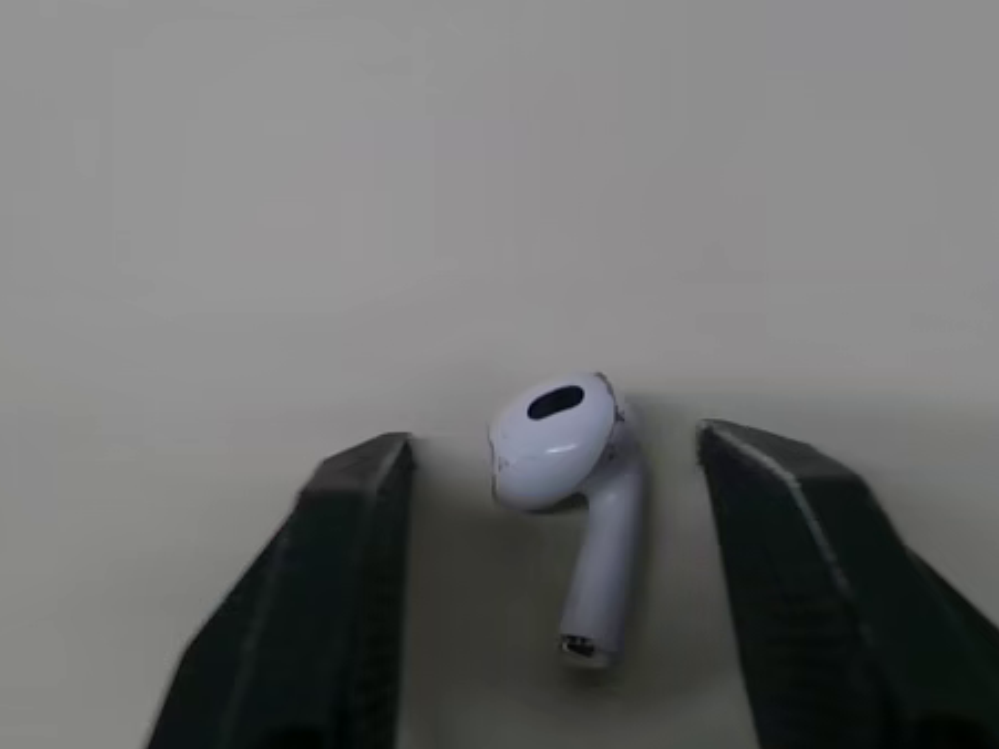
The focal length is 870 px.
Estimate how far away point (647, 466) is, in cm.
10.2
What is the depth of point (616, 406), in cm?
9.8
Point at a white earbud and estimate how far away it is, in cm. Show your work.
Location: (563, 439)
Opposite edges: (541, 386), (619, 647)
Size in pixels = sqrt((619 - 541)^2 + (647 - 386)^2) = 272 px
Real size: about 2.9 cm
Depth = focal length * real size / size in pixels = 870 * 2.9 / 272 = 9.3 cm
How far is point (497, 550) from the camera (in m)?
0.099
